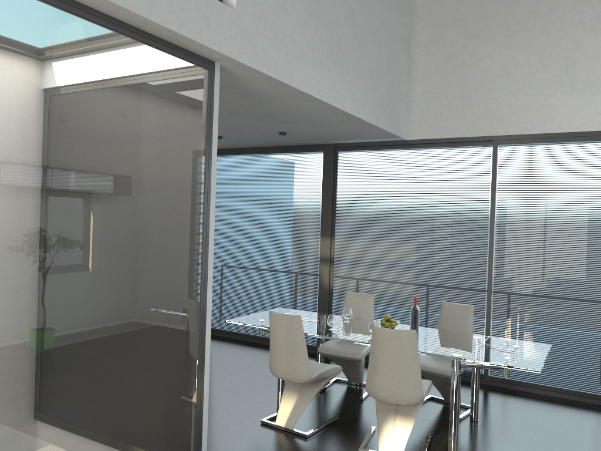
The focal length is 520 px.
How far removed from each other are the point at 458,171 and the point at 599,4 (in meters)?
2.09

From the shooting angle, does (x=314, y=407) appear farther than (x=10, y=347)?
Yes

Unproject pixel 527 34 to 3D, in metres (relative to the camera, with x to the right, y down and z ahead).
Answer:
(2.39, -2.01, 5.48)

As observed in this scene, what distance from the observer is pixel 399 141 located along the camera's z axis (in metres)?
6.17

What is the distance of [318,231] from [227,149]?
1.89 meters

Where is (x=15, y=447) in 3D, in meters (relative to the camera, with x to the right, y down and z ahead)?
(-1.25, 0.97, 2.28)

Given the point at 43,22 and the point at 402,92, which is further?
the point at 402,92

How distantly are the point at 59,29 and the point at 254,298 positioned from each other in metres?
5.22

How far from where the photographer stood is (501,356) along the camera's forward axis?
154 inches

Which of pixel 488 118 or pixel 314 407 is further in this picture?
pixel 488 118

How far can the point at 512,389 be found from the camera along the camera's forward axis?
18.1ft

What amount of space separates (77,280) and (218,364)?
3.79 meters

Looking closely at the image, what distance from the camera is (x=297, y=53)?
3920 millimetres

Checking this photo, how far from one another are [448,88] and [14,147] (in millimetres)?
4830

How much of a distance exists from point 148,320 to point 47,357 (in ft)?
2.04

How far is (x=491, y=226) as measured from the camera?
222 inches

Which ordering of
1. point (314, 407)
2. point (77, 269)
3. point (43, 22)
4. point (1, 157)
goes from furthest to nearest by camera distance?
1. point (314, 407)
2. point (77, 269)
3. point (43, 22)
4. point (1, 157)

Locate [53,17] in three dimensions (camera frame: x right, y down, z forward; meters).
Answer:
(-1.12, -0.94, 2.35)

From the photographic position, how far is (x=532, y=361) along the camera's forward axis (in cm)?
381

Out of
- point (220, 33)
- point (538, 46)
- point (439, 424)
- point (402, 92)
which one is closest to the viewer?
point (220, 33)

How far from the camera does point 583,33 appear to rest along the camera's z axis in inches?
206

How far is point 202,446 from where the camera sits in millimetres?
3361

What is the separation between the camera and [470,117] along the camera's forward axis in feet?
18.9
